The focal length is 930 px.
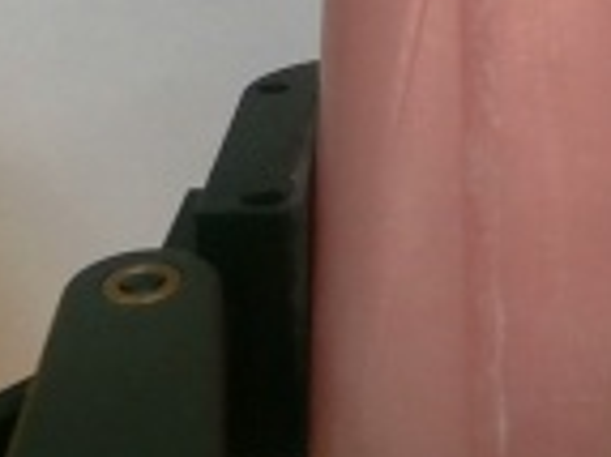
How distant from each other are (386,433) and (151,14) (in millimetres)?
188

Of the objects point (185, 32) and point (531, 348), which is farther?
point (185, 32)

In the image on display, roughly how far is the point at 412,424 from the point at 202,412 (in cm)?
1.7

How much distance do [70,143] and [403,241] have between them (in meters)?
0.166

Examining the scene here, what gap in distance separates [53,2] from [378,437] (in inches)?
7.75

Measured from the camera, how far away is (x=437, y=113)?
0.080 m

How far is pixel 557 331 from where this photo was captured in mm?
73

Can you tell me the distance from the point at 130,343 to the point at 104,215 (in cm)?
15.3

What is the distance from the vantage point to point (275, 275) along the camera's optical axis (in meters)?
0.083

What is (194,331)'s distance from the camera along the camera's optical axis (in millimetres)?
74

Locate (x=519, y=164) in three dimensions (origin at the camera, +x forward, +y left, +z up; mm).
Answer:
(77, -18, 5)

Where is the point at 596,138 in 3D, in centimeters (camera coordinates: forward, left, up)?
(7.8, -2.5, 0.8)

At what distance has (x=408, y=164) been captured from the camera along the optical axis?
0.079m

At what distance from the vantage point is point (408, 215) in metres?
0.078

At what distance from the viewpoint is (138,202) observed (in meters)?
0.223

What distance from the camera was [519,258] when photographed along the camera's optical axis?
2.94 inches

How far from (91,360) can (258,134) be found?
0.107ft

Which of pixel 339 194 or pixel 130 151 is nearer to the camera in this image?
pixel 339 194

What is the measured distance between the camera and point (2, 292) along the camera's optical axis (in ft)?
0.707

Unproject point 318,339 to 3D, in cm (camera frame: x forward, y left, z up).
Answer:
(8.3, -0.1, -1.0)
